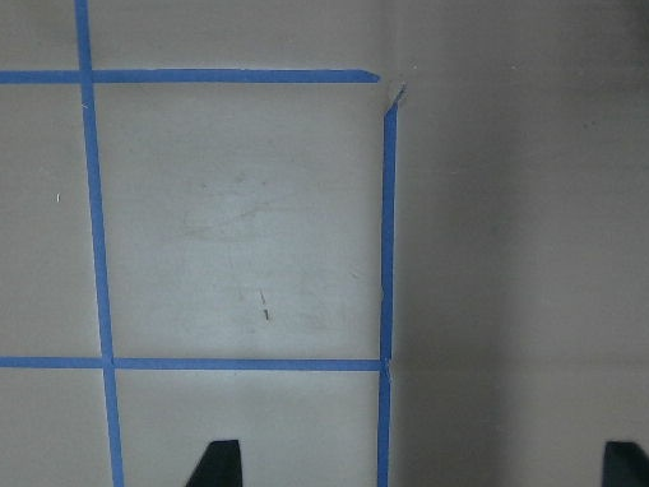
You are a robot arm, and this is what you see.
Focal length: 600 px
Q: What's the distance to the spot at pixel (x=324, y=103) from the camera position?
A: 469mm
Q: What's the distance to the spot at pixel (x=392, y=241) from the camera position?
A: 483mm
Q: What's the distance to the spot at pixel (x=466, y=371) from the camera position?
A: 498mm
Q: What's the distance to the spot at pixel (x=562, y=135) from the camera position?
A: 458mm
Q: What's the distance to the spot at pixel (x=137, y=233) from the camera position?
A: 499mm
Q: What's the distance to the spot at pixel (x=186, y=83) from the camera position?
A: 475mm
